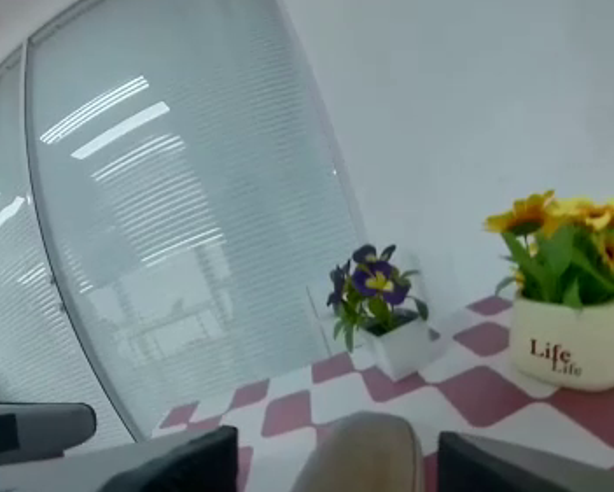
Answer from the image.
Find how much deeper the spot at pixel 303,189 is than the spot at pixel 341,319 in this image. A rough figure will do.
Close to 57 cm.
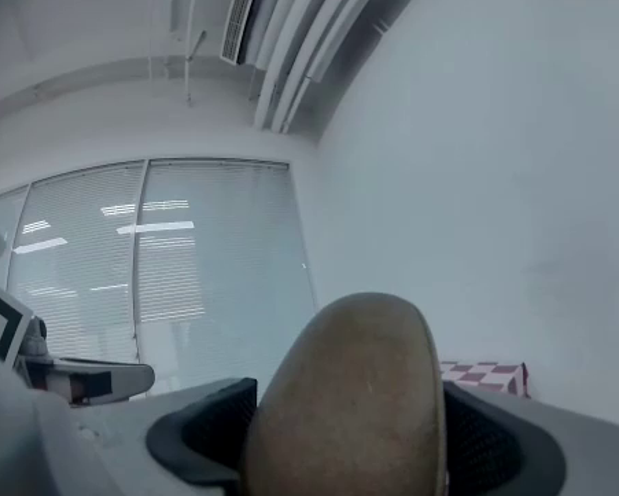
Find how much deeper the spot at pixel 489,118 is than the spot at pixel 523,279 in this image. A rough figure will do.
Close to 9 cm.
